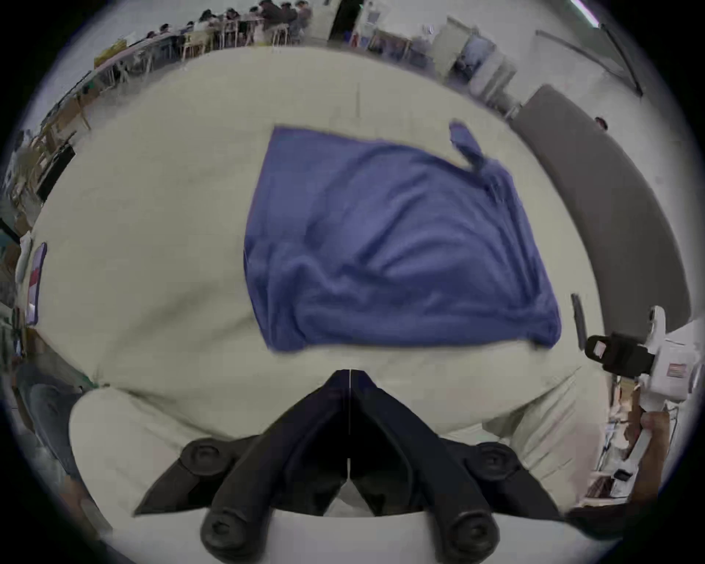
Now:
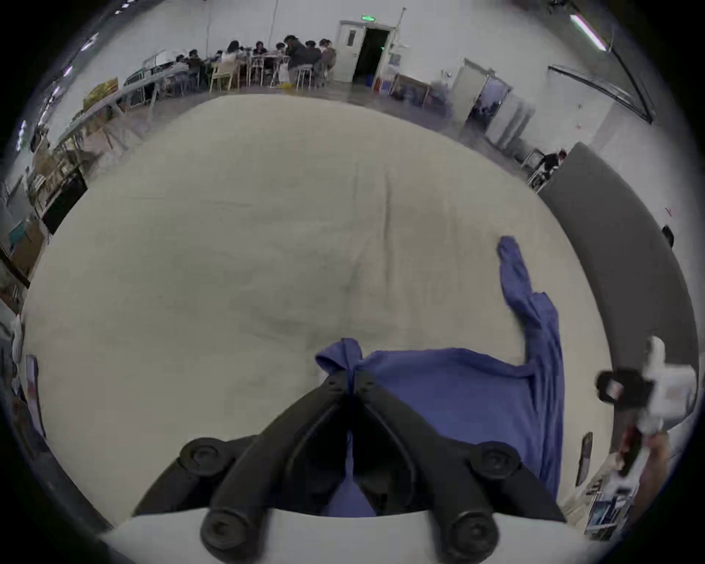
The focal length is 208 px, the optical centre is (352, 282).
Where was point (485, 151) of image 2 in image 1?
[467, 98]
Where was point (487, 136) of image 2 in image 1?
[469, 88]
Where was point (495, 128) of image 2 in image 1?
[477, 81]
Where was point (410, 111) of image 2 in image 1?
[388, 61]
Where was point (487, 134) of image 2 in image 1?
[469, 86]
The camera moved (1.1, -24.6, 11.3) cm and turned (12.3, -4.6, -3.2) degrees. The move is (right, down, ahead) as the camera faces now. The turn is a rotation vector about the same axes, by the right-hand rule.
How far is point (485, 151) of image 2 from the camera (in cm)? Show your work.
In image 1: (467, 98)
Lens distortion: too large to triangulate
Depth by eye: about 336.4 cm
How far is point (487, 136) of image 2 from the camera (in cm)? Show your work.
In image 1: (469, 88)
Lens distortion: too large to triangulate
Depth by eye: about 449.4 cm
